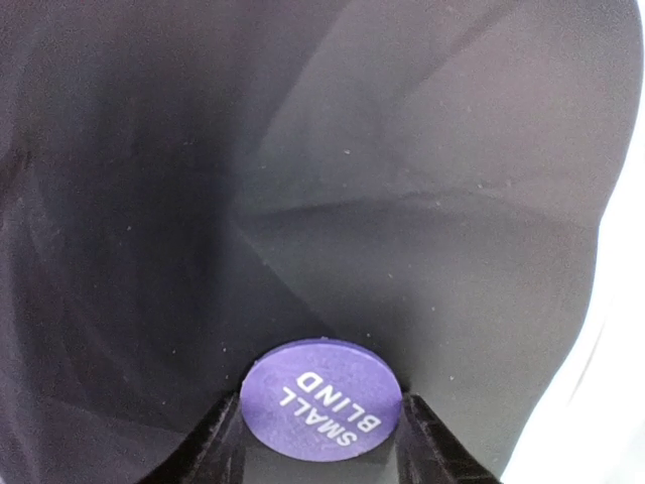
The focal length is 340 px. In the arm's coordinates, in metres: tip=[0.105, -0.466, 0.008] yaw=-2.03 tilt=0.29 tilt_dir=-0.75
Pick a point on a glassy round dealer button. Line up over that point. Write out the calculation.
Glassy round dealer button: pixel (320, 398)
Spot straight below the gripper: (321, 411)
Gap right in the image ≈ -0.001 m
Gap up in the image ≈ 0.009 m
Image right, in the arm's axes = (cos(yaw), sin(yaw)) = (cos(-2.03), sin(-2.03)) = (-0.443, -0.896)
Image up, in the arm's axes = (-sin(yaw), cos(yaw)) = (0.896, -0.443)
Move = gap right · image right + gap up · image up = -0.001 · (-0.443, -0.896) + 0.009 · (0.896, -0.443) = (0.009, -0.003) m
New position = tip + move = (0.105, -0.466) + (0.009, -0.003) = (0.114, -0.469) m
Distance to move = √(0.009² + (-0.003)²) = 0.009 m
Already lined up (within 0.02 m)? 0.009 < 0.02, so yes
